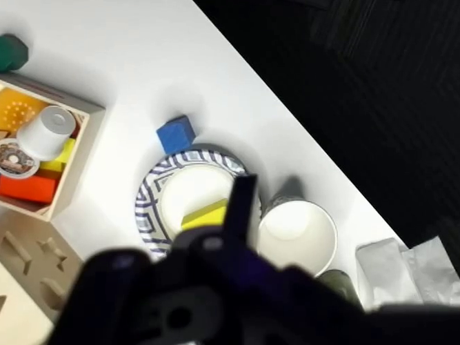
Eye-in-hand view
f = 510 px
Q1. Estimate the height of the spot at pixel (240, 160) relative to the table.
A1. Its height is 0 mm.

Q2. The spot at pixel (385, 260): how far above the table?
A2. Its height is 25 mm.

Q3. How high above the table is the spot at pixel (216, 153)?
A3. It's 33 mm up.

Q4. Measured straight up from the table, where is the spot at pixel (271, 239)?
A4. Its height is 104 mm.

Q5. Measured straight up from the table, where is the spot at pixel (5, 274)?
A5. Its height is 136 mm.

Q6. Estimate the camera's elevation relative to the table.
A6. It's 639 mm up.

